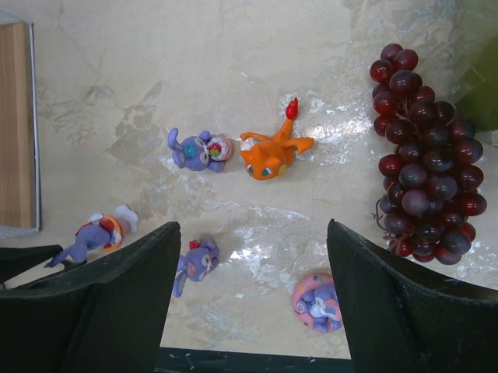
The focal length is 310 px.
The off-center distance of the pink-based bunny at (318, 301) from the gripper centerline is 6cm right.
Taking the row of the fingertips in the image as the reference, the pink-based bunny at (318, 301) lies below it.
